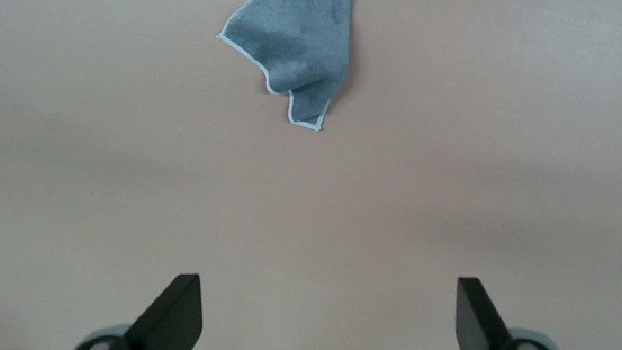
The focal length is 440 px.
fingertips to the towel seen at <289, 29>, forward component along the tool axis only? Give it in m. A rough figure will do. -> Approximately 0.39 m.
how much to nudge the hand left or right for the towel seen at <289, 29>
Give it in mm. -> Maybe 74 mm left.
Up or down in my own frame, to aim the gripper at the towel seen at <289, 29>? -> Move the gripper up.
